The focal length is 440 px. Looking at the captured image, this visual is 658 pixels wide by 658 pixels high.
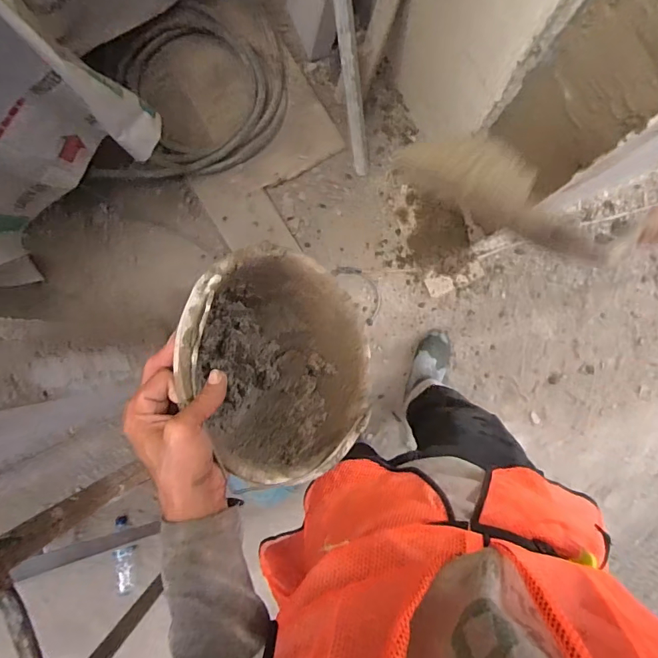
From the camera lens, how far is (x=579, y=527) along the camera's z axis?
0.53m

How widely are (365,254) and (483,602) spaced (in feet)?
3.93

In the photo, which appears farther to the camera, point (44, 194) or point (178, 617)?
point (44, 194)

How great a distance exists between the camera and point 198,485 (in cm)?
35.8

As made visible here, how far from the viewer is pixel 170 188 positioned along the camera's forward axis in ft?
4.57

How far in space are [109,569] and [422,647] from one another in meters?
1.50

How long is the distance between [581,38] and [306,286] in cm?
50.5

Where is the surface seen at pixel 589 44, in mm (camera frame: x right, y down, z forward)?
(348, -380, 588)

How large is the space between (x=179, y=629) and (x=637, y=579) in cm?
171.5

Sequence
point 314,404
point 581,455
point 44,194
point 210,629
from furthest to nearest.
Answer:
point 581,455, point 44,194, point 314,404, point 210,629

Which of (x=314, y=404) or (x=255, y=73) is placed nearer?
(x=314, y=404)

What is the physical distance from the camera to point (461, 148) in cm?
29.3

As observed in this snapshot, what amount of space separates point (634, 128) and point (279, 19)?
1294 millimetres

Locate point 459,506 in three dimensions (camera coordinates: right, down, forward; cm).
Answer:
(14.2, 19.3, 48.0)

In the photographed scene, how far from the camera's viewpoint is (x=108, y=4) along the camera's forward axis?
47.35 inches

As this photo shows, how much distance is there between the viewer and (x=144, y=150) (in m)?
1.15

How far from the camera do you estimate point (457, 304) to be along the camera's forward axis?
56.02 inches

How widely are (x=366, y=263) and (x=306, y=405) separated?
917mm

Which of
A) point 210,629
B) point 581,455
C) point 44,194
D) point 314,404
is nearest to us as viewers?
point 210,629

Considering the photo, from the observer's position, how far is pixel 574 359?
4.824ft

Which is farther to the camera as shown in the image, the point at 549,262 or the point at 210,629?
the point at 549,262

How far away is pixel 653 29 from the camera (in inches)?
19.44

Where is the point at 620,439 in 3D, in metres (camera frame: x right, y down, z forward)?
(0.969, 0.367, 1.465)
